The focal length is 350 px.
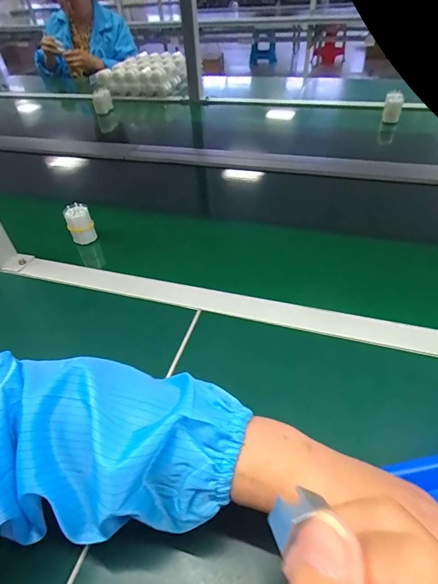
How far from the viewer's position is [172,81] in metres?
1.249

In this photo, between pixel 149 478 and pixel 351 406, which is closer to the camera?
pixel 149 478

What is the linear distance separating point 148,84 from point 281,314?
3.672ft

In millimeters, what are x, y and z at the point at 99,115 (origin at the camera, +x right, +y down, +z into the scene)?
(-405, -596, 1187)

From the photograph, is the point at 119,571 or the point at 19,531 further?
the point at 119,571

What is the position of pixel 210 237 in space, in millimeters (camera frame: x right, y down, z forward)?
(-22, -136, 875)

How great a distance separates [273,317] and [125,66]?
144.2 centimetres

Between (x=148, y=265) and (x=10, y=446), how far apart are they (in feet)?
1.994

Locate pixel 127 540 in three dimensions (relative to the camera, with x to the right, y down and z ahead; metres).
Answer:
(-0.075, 0.205, 0.290)

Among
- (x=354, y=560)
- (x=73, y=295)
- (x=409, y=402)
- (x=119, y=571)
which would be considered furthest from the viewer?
(x=73, y=295)

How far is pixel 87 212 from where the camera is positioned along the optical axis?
589mm

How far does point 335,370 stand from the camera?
1.390ft

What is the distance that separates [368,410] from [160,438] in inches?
11.96

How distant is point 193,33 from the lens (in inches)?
43.68

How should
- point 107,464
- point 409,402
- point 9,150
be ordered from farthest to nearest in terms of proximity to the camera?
1. point 9,150
2. point 409,402
3. point 107,464

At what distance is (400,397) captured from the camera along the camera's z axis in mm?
417

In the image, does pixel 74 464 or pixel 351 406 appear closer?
pixel 74 464

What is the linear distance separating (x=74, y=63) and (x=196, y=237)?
1.301 m

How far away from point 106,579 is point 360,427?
305 mm

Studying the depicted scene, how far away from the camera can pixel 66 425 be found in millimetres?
241

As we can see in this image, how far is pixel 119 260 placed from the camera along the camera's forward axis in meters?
0.741

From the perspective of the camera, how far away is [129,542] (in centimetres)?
28.9

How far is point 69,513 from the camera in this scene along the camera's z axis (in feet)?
0.770
